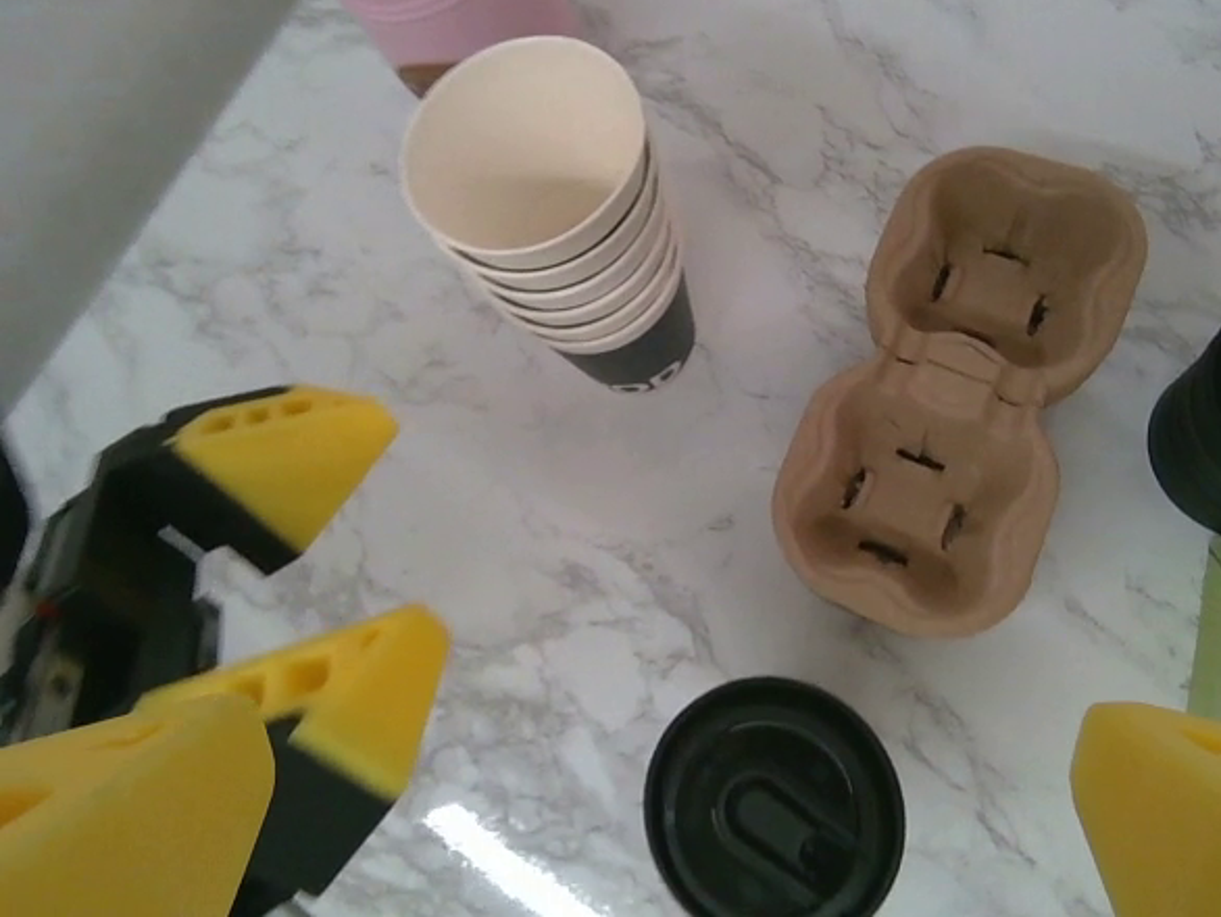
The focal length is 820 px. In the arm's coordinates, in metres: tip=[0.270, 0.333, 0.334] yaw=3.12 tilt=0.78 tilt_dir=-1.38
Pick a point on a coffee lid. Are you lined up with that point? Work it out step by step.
Coffee lid: pixel (774, 801)
Going straight down, the gripper lands at: (792, 717)
Gap right in the image ≈ -0.007 m
Gap up in the image ≈ -0.026 m
Image right, in the arm's axes = (cos(yaw), sin(yaw)) = (cos(3.12), sin(3.12)) = (-1.000, 0.022)
Image up, in the arm's axes = (-sin(yaw), cos(yaw)) = (-0.022, -1.000)
Move = gap right × image right + gap up × image up = -0.007 × (-1.000, 0.022) + (-0.026) × (-0.022, -1.000) = (0.008, 0.026) m
Target = tip + move = (0.270, 0.333) + (0.008, 0.026) = (0.278, 0.359) m
Distance to move = √(0.008² + 0.026²) = 0.027 m
Lined up (within 0.02 m)? 0.027 ≥ 0.02, so no
